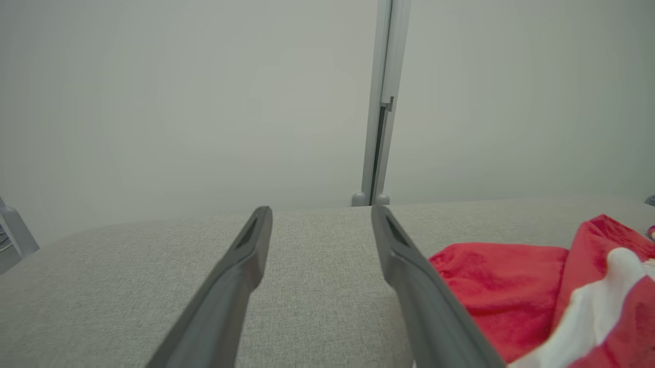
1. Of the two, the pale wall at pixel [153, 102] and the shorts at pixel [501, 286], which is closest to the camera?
the shorts
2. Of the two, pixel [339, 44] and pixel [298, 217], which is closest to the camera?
pixel [298, 217]
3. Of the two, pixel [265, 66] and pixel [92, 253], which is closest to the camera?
pixel [92, 253]
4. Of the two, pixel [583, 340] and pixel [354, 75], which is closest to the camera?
pixel [583, 340]
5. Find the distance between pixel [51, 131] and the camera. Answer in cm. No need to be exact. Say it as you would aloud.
fifty-seven centimetres
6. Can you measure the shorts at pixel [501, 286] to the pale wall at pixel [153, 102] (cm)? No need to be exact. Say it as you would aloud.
seventy-one centimetres
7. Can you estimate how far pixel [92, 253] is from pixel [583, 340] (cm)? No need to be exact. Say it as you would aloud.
forty-seven centimetres
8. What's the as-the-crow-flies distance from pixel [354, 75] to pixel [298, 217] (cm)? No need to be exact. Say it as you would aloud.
forty centimetres
